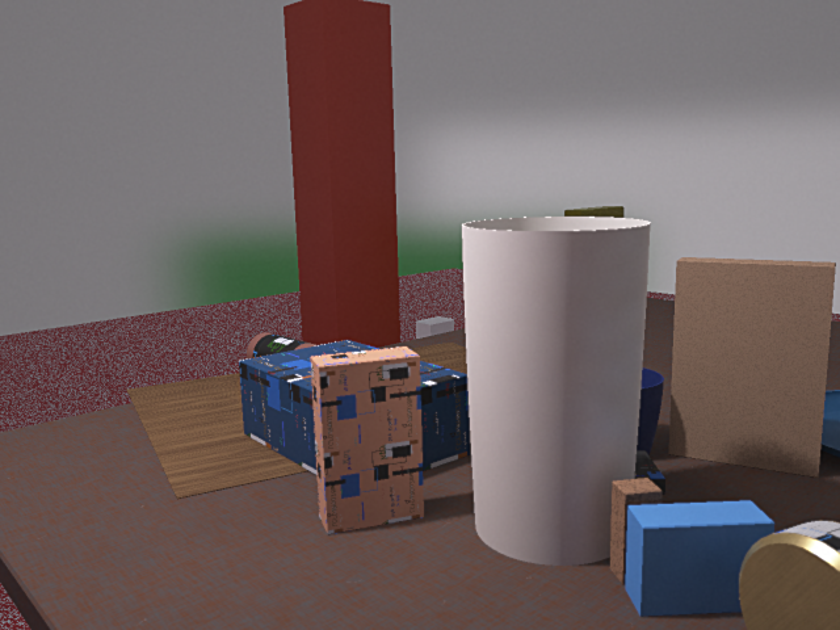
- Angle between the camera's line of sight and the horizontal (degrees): 11
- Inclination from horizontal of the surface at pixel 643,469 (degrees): 0
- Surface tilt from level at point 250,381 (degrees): 90
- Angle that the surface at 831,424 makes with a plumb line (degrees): 90
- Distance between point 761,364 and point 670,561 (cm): 26.1
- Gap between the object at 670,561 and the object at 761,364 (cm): 19.8
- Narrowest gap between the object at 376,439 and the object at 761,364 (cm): 24.6
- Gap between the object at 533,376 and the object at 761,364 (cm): 12.2
